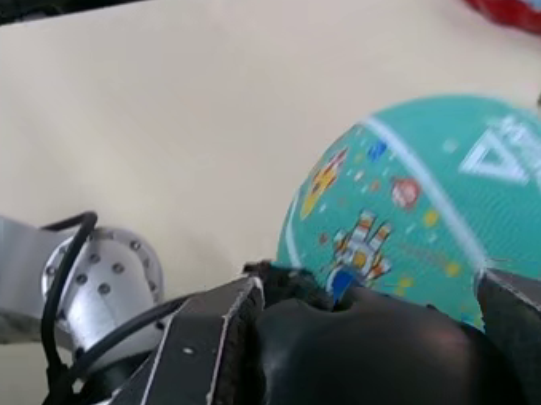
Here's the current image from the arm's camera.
Who's farther from the camera here, the spot at [58, 276] or the spot at [513, 316]? The spot at [58, 276]
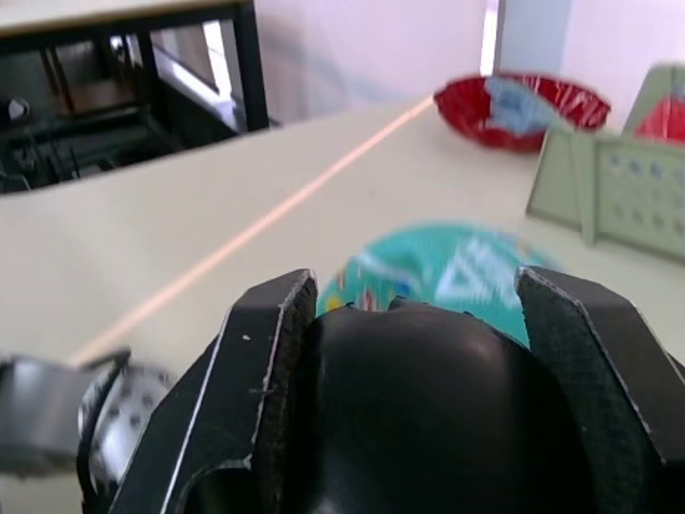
Who's farther from the camera here, the spot at [496, 244] or the spot at [517, 201]? The spot at [517, 201]
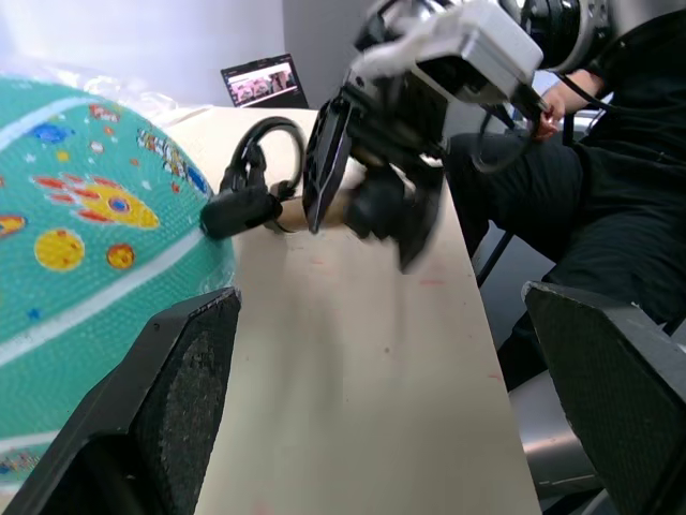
Who's farther from the camera here, the spot at [445, 57] or the spot at [422, 143]? The spot at [422, 143]
